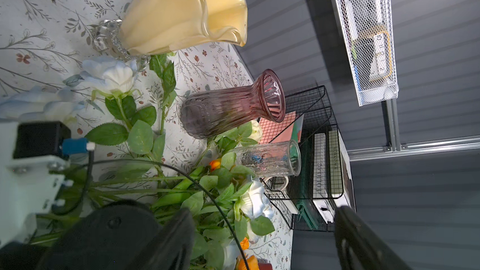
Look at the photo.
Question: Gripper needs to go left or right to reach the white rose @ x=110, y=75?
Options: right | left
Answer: left

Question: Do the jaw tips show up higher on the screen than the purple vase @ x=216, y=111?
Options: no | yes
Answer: no

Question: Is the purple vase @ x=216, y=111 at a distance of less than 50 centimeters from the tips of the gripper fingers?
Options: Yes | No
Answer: Yes

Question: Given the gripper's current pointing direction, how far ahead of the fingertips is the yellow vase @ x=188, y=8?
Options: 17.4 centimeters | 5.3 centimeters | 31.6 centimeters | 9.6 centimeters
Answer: 17.4 centimeters

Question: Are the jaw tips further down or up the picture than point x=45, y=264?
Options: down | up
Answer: up

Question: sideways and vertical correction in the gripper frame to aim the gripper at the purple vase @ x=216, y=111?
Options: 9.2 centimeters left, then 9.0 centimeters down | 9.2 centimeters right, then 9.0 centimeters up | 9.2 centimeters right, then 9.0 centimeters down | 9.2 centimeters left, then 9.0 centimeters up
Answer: 9.2 centimeters left, then 9.0 centimeters down

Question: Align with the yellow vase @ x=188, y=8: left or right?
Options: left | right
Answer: left

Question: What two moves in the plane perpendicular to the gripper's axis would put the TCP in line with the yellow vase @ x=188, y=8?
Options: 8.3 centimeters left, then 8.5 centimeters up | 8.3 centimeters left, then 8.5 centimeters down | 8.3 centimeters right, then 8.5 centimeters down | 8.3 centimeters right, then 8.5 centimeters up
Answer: 8.3 centimeters left, then 8.5 centimeters up

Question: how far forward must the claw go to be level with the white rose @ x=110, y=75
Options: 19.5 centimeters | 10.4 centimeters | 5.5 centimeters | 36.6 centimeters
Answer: 19.5 centimeters

